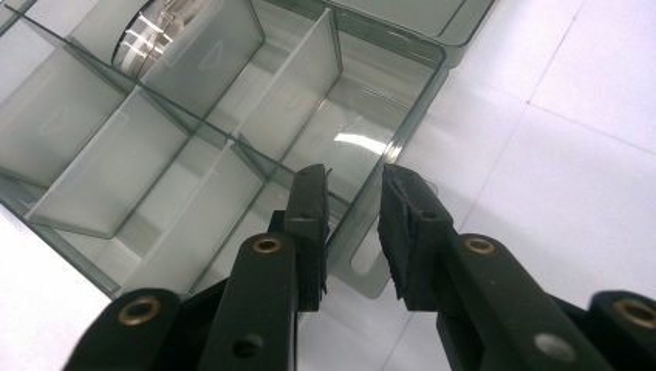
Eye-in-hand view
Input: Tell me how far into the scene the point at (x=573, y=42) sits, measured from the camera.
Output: ~15.5cm
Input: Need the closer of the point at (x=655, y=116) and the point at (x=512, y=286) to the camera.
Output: The point at (x=512, y=286)
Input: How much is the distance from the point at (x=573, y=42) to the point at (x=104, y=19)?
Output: ~21.5cm
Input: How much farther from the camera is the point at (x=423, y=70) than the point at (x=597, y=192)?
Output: ~2.5cm
